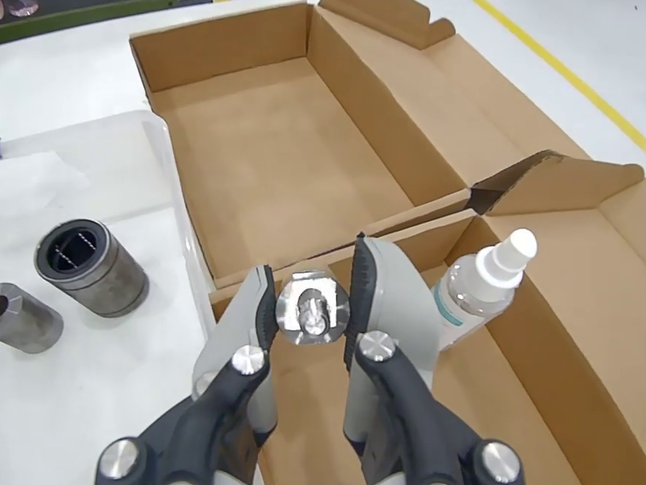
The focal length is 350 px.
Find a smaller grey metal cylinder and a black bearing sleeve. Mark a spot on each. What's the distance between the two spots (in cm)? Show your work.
Smaller grey metal cylinder: at (16, 317), depth ~ 23.4 cm
Black bearing sleeve: at (90, 266), depth ~ 23.1 cm
Gap in the image plane ~ 6.6 cm
Depth gap = 23.4 - 23.1 = 0.3 cm
Distance = sqrt(gap in the image plane**2 + depth gap**2) = sqrt(6.6**2 + 0.3**2) = 6.6 cm
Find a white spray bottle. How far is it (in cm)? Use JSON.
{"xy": [479, 290], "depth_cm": 19.5}
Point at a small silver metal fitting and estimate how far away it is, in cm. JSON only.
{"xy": [309, 320], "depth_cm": 11.1}
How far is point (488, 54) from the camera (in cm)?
164.2
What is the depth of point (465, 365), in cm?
28.0
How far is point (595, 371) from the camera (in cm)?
21.5
